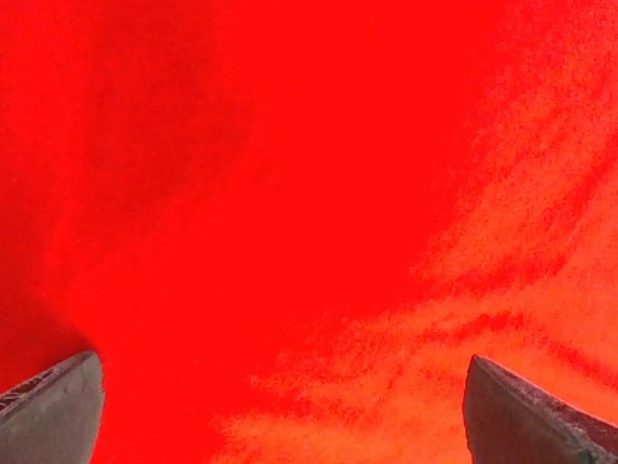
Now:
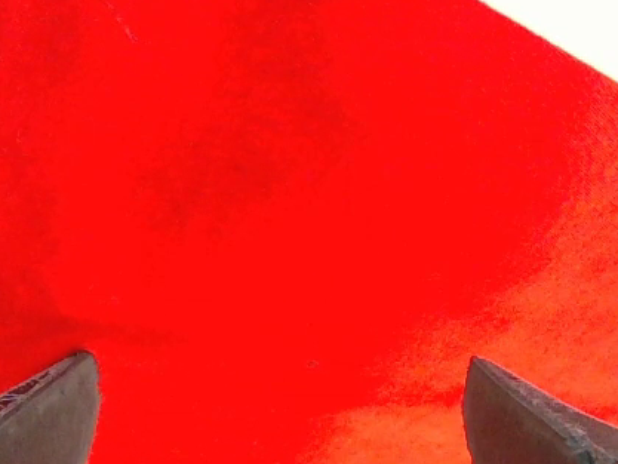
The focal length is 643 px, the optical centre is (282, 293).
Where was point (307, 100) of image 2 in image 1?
out of view
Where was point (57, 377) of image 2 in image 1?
on the gripper
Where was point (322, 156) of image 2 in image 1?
out of view
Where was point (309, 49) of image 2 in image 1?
out of view
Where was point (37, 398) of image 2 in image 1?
on the gripper
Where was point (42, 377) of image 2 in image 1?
on the gripper
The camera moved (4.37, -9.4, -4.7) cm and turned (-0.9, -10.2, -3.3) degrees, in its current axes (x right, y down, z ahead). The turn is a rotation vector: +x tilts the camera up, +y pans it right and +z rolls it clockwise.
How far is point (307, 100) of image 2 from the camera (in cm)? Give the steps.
Match in image 1: out of view, so can't triangulate
Depth by eye ≈ 13.4 cm
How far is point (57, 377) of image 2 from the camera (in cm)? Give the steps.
Match in image 1: it moves with the camera, so can't triangulate
Depth by eye ≈ 12.3 cm
